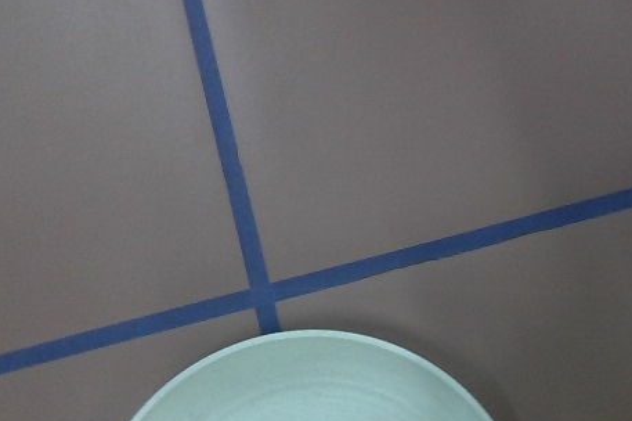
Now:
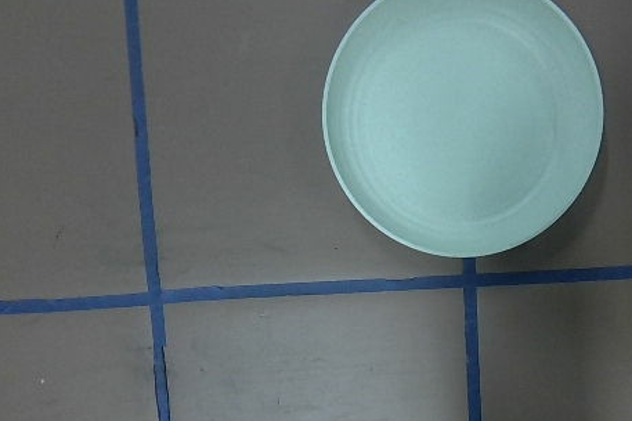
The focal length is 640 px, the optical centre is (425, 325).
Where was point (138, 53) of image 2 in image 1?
out of view
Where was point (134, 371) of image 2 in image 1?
out of view
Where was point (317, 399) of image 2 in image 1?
out of view
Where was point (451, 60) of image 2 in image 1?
out of view
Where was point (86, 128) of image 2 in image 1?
out of view
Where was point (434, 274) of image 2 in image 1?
out of view
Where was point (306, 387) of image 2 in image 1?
out of view
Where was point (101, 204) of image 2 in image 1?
out of view
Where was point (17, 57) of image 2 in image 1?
out of view
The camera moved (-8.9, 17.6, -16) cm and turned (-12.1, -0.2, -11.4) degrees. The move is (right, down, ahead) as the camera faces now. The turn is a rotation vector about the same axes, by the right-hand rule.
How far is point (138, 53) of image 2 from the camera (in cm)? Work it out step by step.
In image 1: out of view, so can't triangulate
Depth by eye ~ 47.3 cm
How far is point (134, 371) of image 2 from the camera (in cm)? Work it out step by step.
In image 1: out of view, so can't triangulate
Depth by eye ~ 49.4 cm
